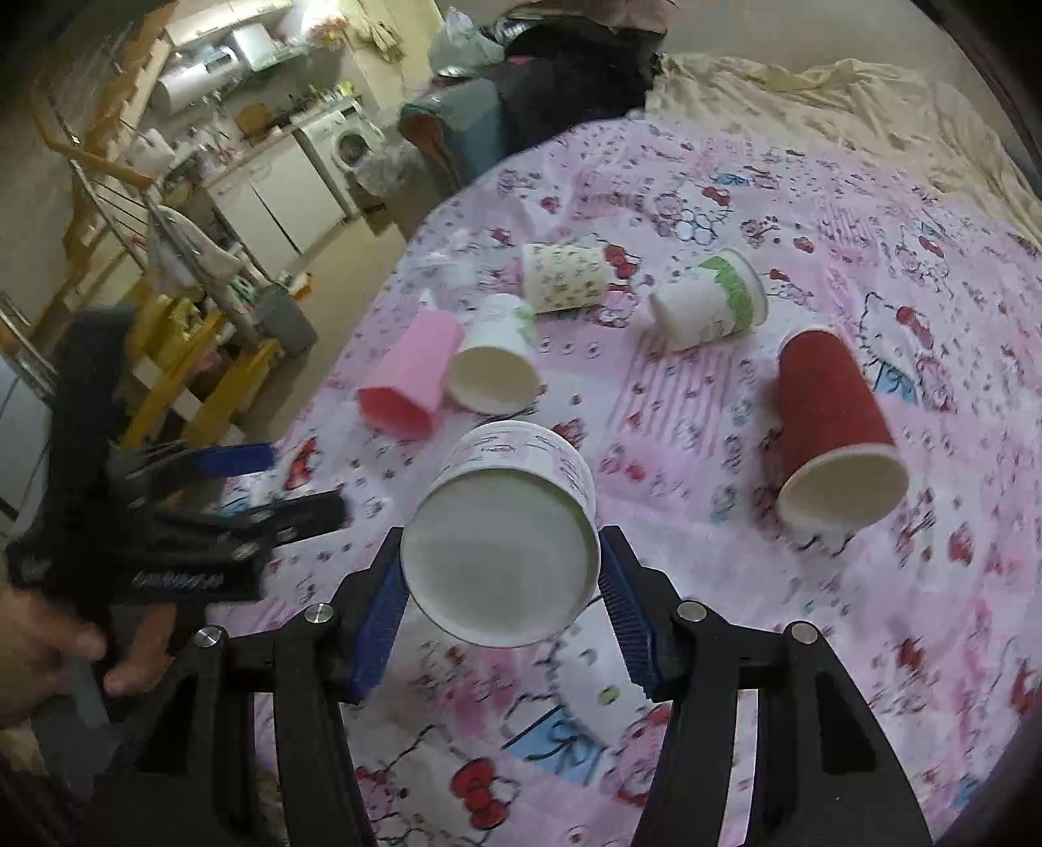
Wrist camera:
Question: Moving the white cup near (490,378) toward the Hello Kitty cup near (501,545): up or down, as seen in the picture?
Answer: Down.

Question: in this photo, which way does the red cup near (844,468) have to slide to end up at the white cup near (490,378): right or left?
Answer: Left.

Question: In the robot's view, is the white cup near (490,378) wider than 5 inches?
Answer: No.

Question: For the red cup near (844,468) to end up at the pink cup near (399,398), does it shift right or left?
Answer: Left.

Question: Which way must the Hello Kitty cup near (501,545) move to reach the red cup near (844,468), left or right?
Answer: Right.

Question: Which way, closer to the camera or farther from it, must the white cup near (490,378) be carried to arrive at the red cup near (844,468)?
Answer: Closer.

